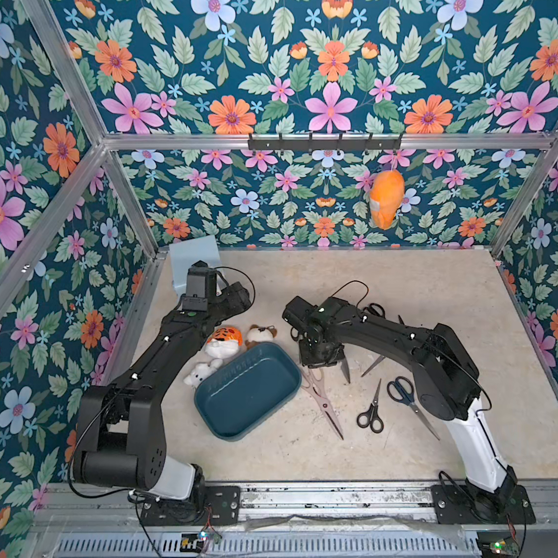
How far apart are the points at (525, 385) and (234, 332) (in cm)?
77.1
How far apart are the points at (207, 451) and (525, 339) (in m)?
0.910
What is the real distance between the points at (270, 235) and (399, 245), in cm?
44.9
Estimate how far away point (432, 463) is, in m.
0.812
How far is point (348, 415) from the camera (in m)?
0.873
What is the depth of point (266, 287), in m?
1.151
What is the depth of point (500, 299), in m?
1.111
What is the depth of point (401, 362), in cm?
58.8
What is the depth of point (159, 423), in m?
0.468
